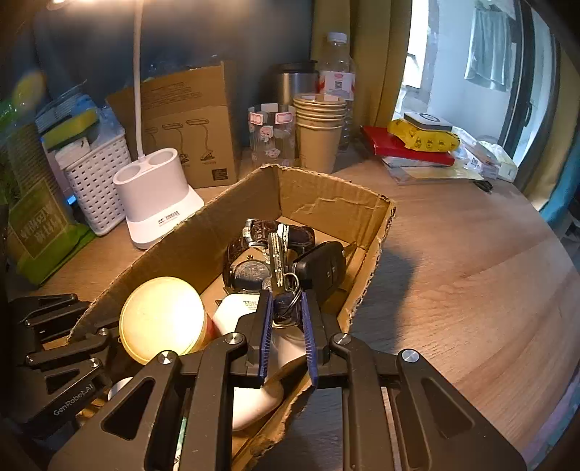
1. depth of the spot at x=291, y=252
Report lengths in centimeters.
15.6 centimeters
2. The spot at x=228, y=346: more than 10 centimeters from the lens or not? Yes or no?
no
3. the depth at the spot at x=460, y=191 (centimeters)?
30.5 centimeters
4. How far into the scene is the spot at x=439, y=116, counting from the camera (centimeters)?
164.7 centimeters
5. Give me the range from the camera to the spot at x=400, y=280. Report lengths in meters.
0.195 meters
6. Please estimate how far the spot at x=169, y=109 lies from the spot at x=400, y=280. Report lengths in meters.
0.324 meters
